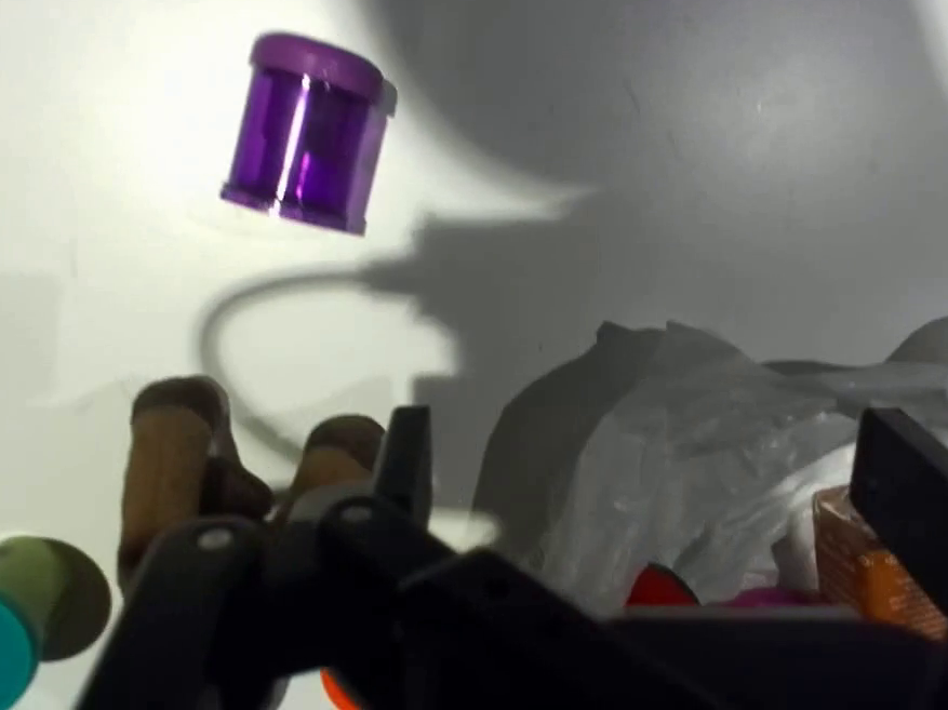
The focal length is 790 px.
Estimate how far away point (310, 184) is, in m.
0.27
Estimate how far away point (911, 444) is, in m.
0.14
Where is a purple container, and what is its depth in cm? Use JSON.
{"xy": [306, 144], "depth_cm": 26.5}
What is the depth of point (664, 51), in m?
0.31
